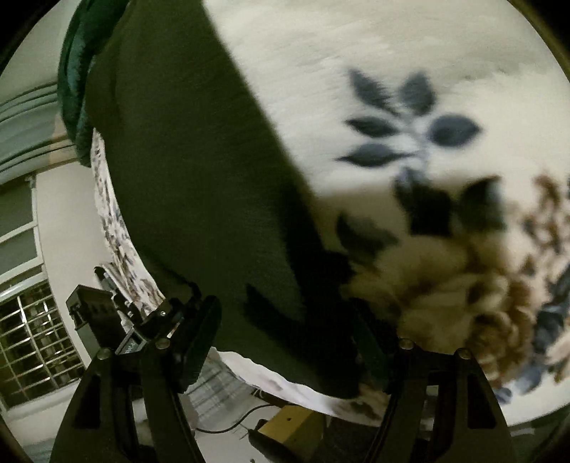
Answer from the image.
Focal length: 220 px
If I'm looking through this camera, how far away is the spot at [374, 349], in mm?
74
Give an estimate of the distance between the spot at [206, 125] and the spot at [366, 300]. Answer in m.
0.114
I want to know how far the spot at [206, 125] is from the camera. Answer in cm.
9.4
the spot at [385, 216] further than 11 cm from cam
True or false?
False.
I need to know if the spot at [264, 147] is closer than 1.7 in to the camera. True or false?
False.
